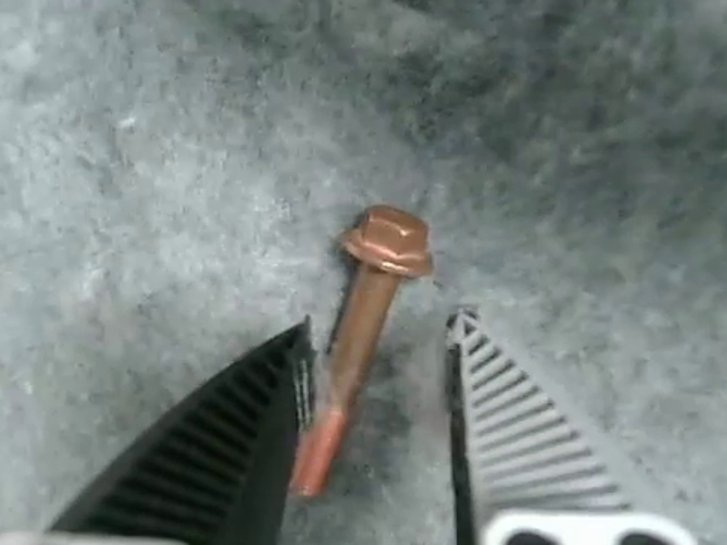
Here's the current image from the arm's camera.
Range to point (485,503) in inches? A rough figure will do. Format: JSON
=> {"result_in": 3}
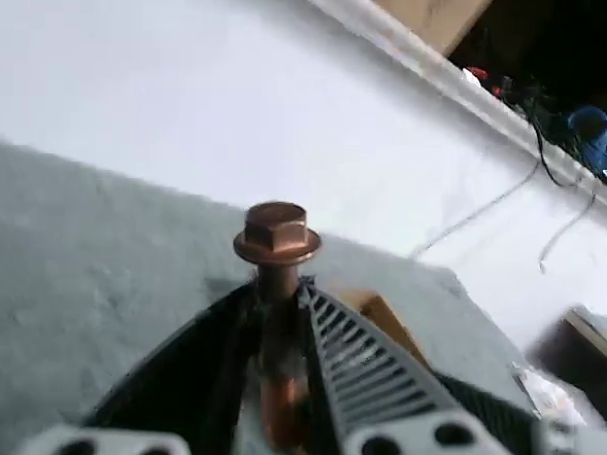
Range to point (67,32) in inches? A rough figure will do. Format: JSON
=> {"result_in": 15}
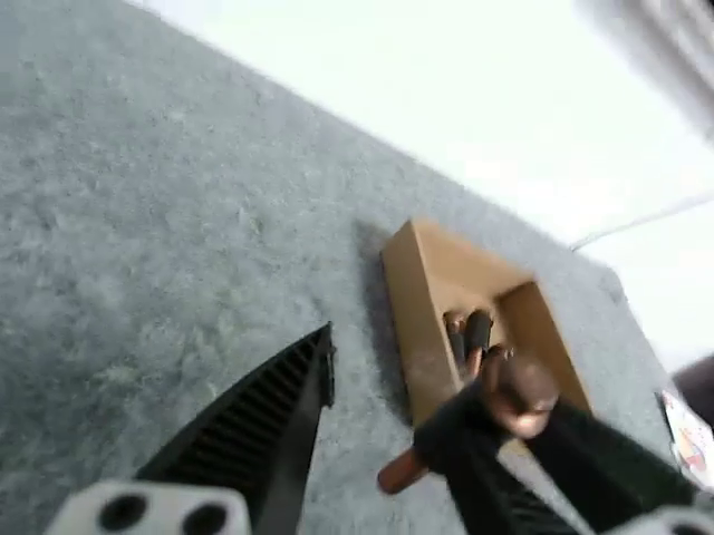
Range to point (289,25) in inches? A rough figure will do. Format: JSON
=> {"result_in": 16}
